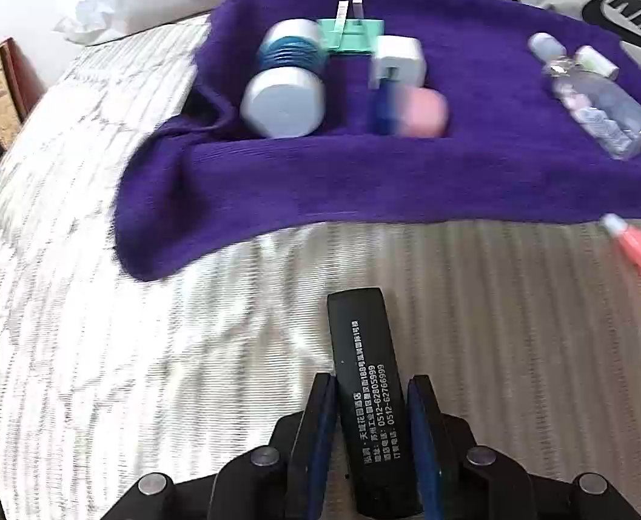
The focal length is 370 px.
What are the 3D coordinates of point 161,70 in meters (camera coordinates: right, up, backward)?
(-0.125, 0.144, -0.239)

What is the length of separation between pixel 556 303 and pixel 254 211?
13.4cm

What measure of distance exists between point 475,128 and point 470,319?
0.366 ft

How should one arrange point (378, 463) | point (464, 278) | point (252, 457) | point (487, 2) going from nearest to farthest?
point (252, 457) < point (378, 463) < point (464, 278) < point (487, 2)

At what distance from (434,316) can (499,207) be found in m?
0.059

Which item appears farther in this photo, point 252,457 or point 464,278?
point 464,278

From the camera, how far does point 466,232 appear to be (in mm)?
155

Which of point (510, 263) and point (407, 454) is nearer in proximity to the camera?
point (407, 454)

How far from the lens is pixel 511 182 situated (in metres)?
0.138

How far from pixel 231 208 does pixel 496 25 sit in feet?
0.885

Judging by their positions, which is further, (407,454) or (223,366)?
(223,366)

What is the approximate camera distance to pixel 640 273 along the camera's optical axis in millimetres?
141

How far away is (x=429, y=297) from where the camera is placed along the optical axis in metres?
0.140

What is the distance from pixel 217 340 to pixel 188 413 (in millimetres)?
30

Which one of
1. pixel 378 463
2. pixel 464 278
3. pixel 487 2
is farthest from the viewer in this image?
pixel 487 2

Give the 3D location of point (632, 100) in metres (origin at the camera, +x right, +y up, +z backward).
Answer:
(0.185, 0.106, -0.153)

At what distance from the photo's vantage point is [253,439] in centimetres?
11.6

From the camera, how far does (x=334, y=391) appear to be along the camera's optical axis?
0.113 meters

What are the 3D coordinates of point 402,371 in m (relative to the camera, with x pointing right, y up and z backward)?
(0.029, -0.039, -0.126)

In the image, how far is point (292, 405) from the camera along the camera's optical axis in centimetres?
12.1

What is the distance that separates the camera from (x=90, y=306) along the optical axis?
0.144m

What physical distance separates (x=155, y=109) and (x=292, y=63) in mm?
108

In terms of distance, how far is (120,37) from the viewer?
0.922 feet
